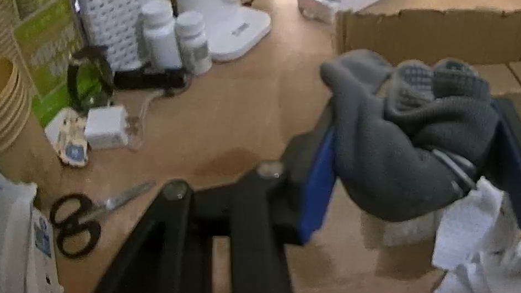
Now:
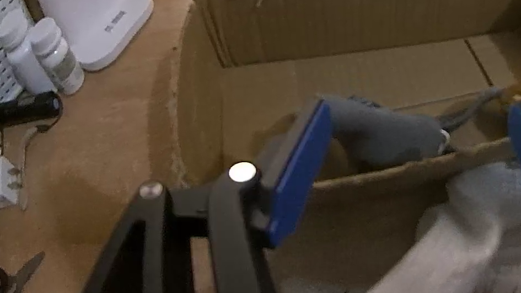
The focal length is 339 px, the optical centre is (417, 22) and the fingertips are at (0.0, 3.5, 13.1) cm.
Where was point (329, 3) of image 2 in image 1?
[421, 27]
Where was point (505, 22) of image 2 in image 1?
out of view
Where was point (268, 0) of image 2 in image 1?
[384, 21]
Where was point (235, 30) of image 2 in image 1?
[358, 39]
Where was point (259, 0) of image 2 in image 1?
[379, 20]
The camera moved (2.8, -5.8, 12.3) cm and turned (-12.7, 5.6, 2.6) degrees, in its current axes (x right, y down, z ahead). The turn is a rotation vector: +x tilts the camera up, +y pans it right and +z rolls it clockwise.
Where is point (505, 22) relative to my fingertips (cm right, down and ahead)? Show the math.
In image 1: out of view, so can't triangulate
Depth ~ 28.8 cm
Right of the camera ~ 7.7 cm
Down from the camera ~ 0.0 cm
From the fingertips = (right, down, depth) - fingertips = (7.7, 0.0, 28.8) - (0.0, 3.5, 13.1) = (7.7, -3.5, 15.7) cm
Would the fingertips close on that exact spot? no
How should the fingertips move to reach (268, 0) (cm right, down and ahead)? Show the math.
In image 1: (384, 21)
Lens distortion: too large to triangulate
Depth ~ 19.9 cm
Right of the camera ~ -9.4 cm
Down from the camera ~ -1.4 cm
From the fingertips = (right, down, depth) - fingertips = (-9.4, -1.4, 19.9) - (0.0, 3.5, 13.1) = (-9.4, -4.9, 6.8) cm
Would the fingertips close on that exact spot? no
